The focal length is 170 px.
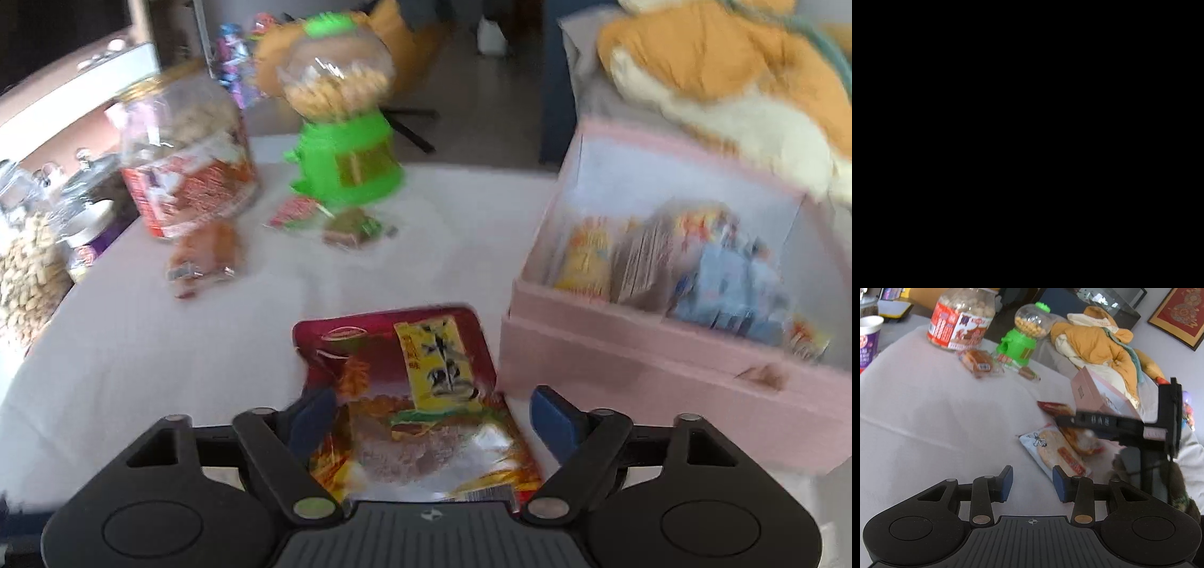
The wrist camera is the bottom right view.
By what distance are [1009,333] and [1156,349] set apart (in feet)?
4.95

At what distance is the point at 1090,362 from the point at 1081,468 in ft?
2.85

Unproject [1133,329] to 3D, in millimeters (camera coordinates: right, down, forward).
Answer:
(1087, -1051, 1399)

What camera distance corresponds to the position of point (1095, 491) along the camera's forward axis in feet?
0.30

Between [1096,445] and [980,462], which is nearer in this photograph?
[980,462]

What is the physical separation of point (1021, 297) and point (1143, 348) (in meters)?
1.21

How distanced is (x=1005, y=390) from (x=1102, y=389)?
12.83 inches

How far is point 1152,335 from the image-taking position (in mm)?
1192

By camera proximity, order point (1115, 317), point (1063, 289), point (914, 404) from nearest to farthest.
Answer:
point (914, 404) < point (1063, 289) < point (1115, 317)

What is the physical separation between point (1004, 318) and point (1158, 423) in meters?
3.15

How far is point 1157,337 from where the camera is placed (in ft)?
3.73

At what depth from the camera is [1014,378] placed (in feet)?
1.03

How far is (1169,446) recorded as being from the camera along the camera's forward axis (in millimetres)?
134

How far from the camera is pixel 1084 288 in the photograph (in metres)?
1.18

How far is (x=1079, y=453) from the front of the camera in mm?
248

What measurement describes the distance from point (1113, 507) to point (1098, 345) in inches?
41.30

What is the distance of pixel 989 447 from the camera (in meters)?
0.18

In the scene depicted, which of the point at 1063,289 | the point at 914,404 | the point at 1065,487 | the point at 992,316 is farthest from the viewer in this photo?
the point at 1063,289

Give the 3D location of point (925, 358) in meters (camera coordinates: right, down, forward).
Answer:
(-0.168, -0.110, 0.219)

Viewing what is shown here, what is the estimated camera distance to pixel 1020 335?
1.094 feet

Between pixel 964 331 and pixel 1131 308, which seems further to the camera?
pixel 1131 308

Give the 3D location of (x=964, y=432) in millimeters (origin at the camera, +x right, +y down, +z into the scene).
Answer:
(-73, 4, 178)
